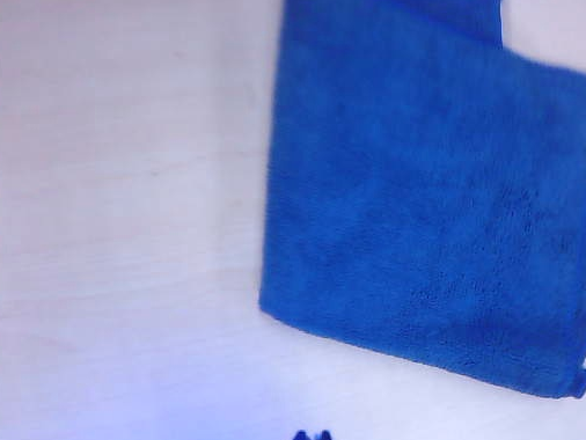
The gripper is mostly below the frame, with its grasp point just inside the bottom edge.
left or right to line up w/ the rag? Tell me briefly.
Right, judging by the image.
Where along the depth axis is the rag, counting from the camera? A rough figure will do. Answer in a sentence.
I'd estimate 26 centimetres.
